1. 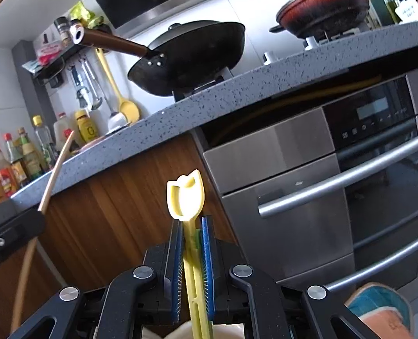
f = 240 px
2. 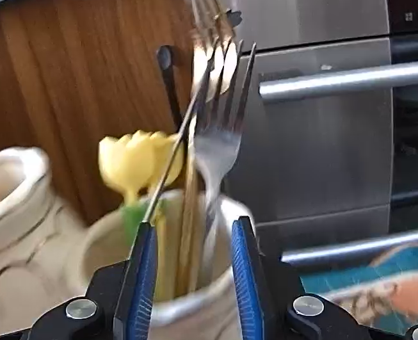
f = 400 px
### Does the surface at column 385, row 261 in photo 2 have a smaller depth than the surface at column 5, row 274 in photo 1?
yes

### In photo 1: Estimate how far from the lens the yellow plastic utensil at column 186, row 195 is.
126 mm

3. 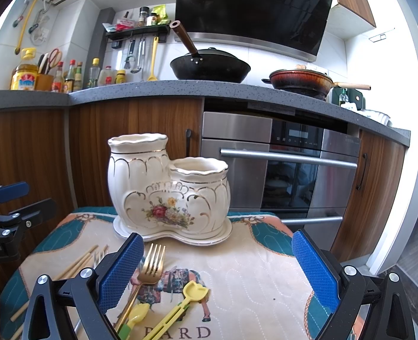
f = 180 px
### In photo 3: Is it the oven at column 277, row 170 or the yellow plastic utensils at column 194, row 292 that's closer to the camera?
the yellow plastic utensils

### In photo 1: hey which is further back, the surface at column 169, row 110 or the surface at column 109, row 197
the surface at column 109, row 197

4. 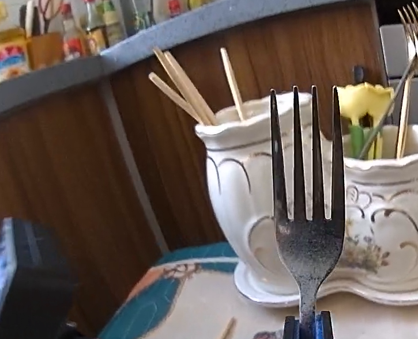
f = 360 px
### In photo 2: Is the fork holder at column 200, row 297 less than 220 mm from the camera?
yes

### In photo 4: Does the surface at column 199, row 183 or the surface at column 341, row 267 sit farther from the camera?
the surface at column 199, row 183

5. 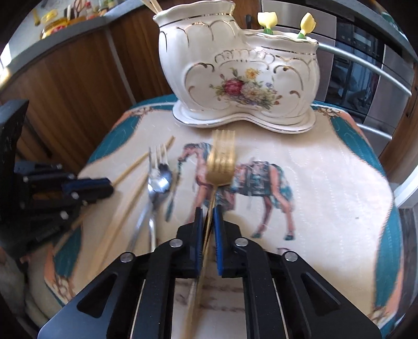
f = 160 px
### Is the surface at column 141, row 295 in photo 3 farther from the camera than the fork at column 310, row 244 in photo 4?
yes

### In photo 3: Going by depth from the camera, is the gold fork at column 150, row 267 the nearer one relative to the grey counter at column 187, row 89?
yes

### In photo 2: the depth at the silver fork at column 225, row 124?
184 mm

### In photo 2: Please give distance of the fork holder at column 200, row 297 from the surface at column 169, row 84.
292 mm

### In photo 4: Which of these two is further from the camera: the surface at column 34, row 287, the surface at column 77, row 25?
the surface at column 77, row 25

